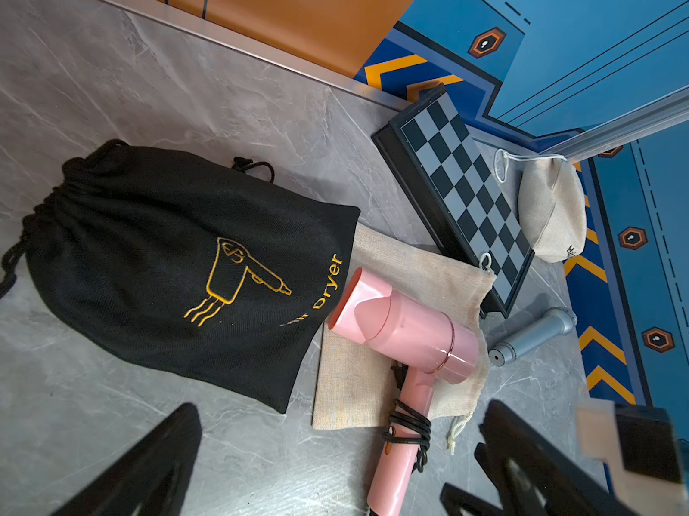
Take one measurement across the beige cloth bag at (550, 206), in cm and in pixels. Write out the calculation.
Physical span ≈ 19.0 cm
Opposite edges: (546, 158), (556, 261)
Apparent span = √((556 - 546)² + (261 - 158)²) = 103 px
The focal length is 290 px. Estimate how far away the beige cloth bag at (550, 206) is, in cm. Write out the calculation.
Depth = focal length × physical span / apparent span = 290 × 19.0 / 103 = 53.5 cm
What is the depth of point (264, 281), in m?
0.215
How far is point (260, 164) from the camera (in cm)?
30.2
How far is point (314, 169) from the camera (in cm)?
34.1
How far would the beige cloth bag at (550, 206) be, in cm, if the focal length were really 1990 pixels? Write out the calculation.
Depth = focal length × physical span / apparent span = 1990 × 19.0 / 103 = 367.1 cm
